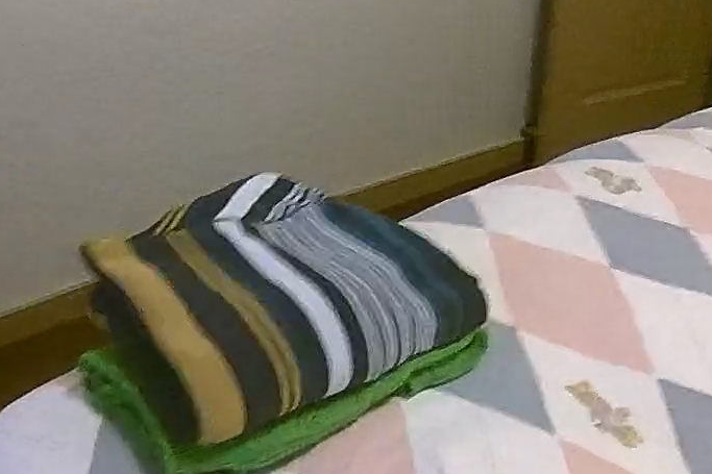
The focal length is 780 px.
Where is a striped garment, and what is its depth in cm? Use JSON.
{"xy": [265, 297], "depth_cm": 60.3}
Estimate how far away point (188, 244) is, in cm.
66.4
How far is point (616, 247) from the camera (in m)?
0.771
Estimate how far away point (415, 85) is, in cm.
185.5
